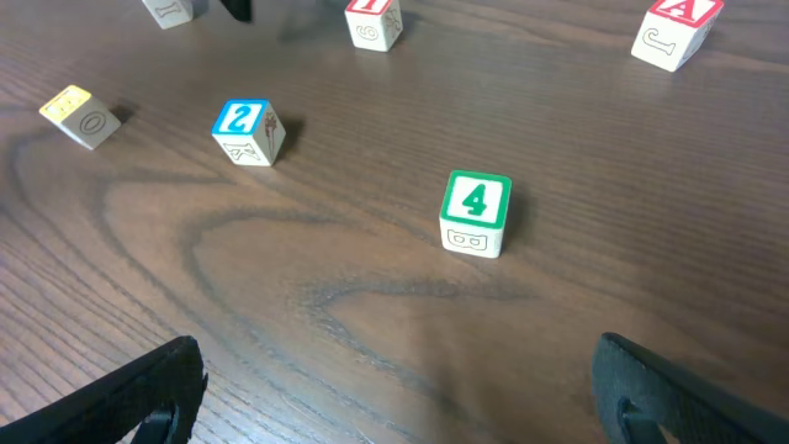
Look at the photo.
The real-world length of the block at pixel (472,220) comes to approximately 0.041 m.
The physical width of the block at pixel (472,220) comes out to 0.029 m.
